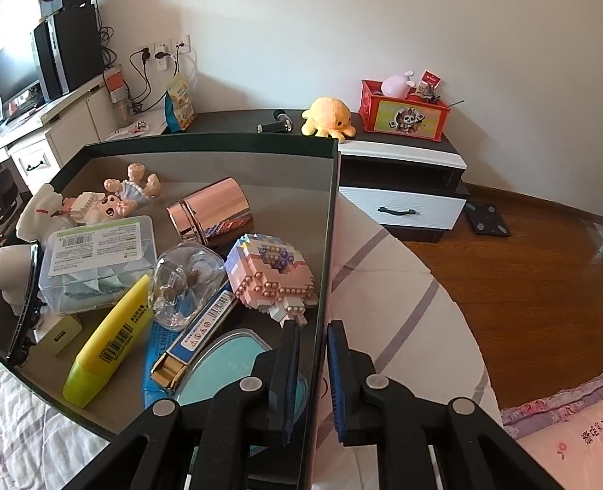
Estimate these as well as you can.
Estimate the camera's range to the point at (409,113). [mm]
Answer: 952
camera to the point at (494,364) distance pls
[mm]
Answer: 812
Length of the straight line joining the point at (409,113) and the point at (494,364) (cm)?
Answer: 100.4
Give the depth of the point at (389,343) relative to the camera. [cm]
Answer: 16.4
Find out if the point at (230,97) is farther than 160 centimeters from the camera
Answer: no
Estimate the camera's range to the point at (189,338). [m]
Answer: 0.133
